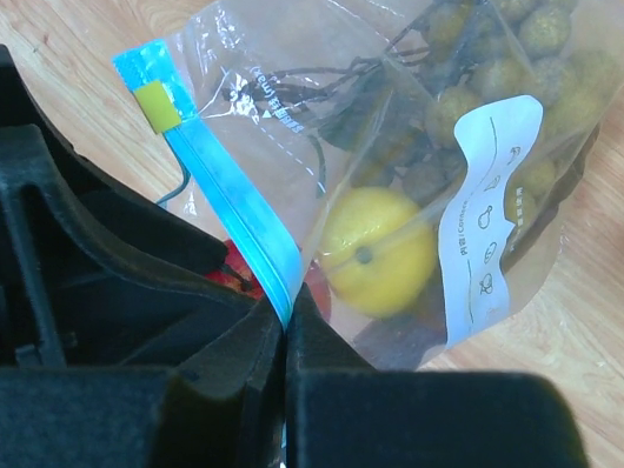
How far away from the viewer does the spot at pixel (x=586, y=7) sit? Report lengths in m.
0.289

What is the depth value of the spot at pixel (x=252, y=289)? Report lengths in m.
0.205

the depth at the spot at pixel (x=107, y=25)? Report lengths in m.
0.392

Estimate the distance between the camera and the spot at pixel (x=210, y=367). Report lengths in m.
0.079

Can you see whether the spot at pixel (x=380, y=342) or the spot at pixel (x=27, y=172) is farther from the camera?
spot at pixel (x=380, y=342)

